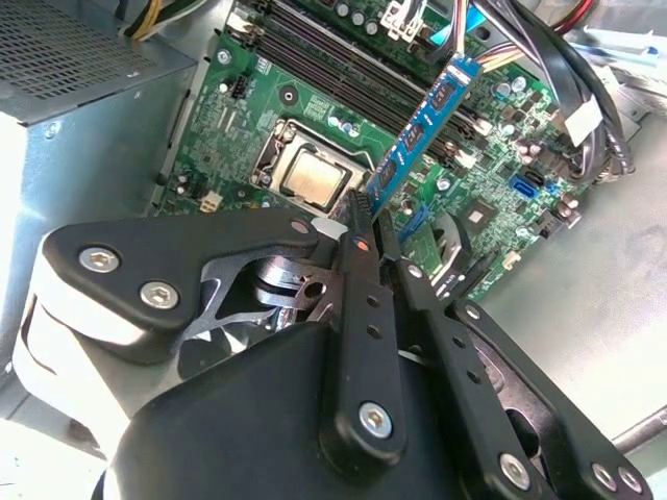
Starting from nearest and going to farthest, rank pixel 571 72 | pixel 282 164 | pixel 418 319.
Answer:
pixel 418 319 → pixel 571 72 → pixel 282 164

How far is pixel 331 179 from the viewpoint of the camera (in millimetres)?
271

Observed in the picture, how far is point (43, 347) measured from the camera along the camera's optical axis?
0.077 metres

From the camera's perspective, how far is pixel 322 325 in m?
0.092

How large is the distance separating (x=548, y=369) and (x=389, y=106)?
0.178 metres

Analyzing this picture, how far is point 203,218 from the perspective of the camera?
0.100 meters

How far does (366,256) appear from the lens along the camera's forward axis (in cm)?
12.6

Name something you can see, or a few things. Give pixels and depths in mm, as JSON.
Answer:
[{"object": "motherboard", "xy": [490, 177], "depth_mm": 268}, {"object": "dark blue-green stick", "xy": [422, 129], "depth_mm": 154}]

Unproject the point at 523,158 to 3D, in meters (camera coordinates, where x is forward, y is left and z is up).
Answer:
(0.250, -0.117, 0.054)

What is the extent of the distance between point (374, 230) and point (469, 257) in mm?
92

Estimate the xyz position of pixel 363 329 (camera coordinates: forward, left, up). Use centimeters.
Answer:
(8.6, -0.6, -1.7)

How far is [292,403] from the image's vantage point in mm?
70

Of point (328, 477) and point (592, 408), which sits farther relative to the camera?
point (592, 408)

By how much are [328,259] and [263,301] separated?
0.026 meters

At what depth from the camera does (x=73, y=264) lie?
7.1 cm

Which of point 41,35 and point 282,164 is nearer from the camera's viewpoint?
point 41,35

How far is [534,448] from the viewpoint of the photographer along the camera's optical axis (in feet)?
0.305

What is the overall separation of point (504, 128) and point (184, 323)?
0.754 ft
